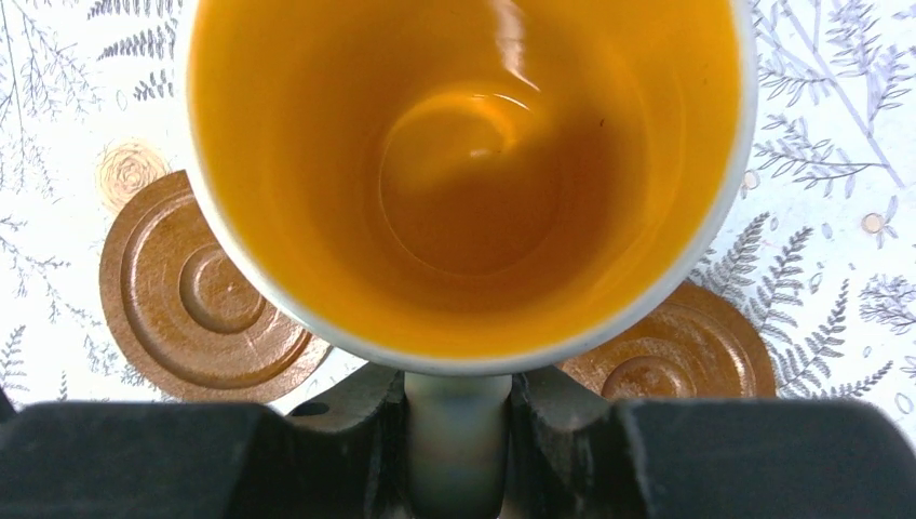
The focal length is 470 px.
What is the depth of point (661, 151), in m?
0.09
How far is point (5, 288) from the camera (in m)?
0.22
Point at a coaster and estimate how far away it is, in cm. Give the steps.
Pixel: (204, 337)
Opposite edges: (117, 218), (268, 401)
Span in pixels = √((268 - 117)² + (401 - 218)²) = 237 px
Actual span ≈ 10.5 cm
Distance = focal length · actual span / span in pixels = 470 · 10.5 / 237 = 20.8 cm
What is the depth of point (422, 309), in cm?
8.9
